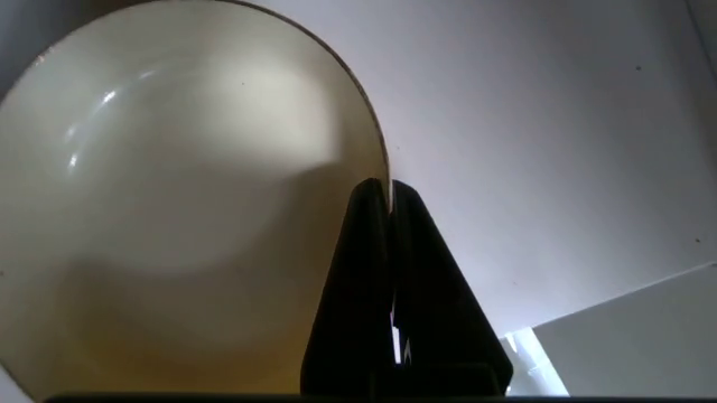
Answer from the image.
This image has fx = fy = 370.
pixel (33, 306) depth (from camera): 0.132 m
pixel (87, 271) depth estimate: 0.149 m
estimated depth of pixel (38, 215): 0.144 m
